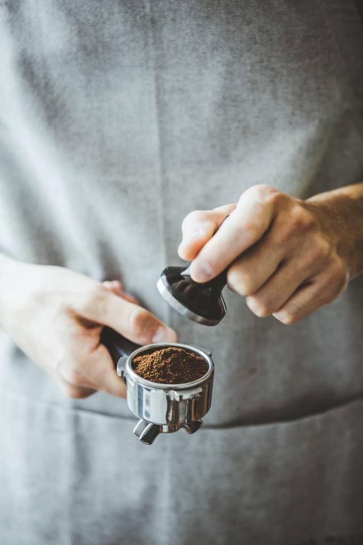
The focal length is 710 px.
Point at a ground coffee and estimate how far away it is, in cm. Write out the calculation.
Location: (171, 365)
Endpoints: (132, 365), (207, 366)
Size in the image = sqrt((207 - 132)^2 + (366 - 365)^2) = 75 px
Physical size ≈ 5.9 cm
Depth = focal length * physical size / size in the image = 710 * 5.9 / 75 = 55.9 cm
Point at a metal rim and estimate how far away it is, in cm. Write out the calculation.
Location: (168, 386)
Endpoints: (125, 365), (213, 368)
Size in the image = sqrt((213 - 125)^2 + (368 - 365)^2) = 88 px
Physical size ≈ 6.7 cm
Depth = focal length * physical size / size in the image = 710 * 6.7 / 88 = 54.1 cm
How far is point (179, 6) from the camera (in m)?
0.777
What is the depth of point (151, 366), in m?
0.552
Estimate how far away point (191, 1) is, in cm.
77.5
